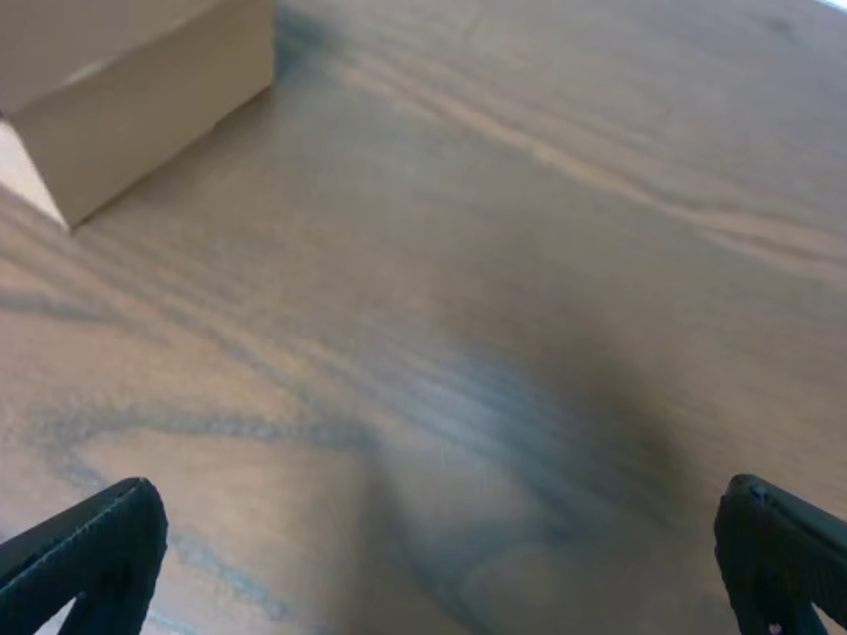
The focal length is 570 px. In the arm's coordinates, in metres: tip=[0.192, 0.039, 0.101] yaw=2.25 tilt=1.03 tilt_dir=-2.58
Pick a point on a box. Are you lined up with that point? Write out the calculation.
Box: pixel (64, 89)
Where the gripper would land, going straight down: (372, 608)
Gap right in the image ≈ -0.122 m
Gap up in the image ≈ 0.148 m
Image right, in the arm's axes = (cos(yaw), sin(yaw)) = (cos(2.25), sin(2.25)) = (-0.628, 0.778)
Image up, in the arm's axes = (-sin(yaw), cos(yaw)) = (-0.778, -0.628)
Move = gap right × image right + gap up × image up = -0.122 × (-0.628, 0.778) + 0.148 × (-0.778, -0.628) = (-0.039, -0.188) m
Goal = tip + move = (0.192, 0.039) + (-0.039, -0.188) = (0.153, -0.149) m
Distance to move = √((-0.039)² + (-0.188)²) = 0.192 m
Lined up (within 0.02 m)? 0.192 ≥ 0.02, so no
